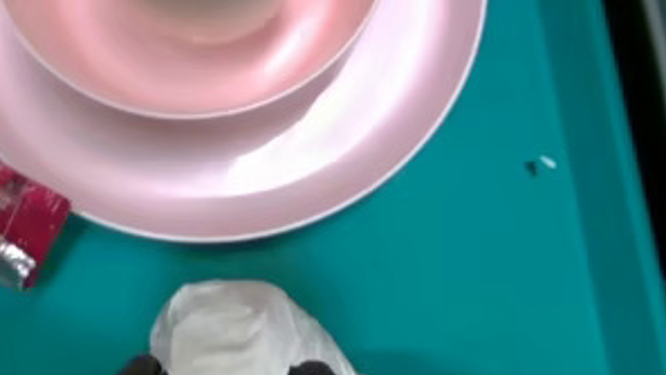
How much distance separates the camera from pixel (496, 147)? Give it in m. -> The depth is 0.261 m.
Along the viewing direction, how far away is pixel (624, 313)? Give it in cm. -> Its depth is about 25.1 cm.
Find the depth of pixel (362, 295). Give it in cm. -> Approximately 24.8 cm.
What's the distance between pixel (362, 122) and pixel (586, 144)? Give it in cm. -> Looks like 7.6 cm.
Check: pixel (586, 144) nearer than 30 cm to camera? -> yes
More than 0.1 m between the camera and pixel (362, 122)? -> yes
